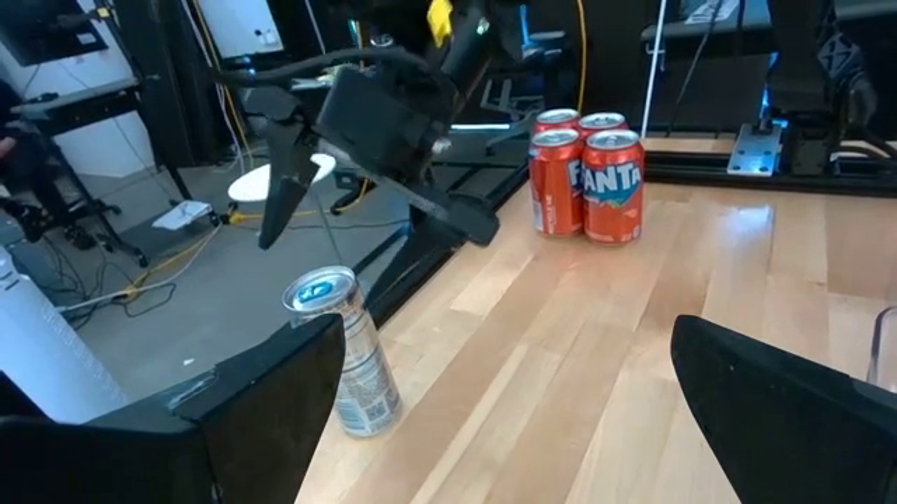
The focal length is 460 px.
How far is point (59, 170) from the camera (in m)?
3.312
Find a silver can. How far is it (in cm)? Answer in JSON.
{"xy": [325, 291], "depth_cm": 31.4}
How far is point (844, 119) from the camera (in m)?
0.510
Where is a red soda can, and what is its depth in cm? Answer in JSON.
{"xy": [558, 118], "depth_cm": 59.4}
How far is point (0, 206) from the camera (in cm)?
284.5
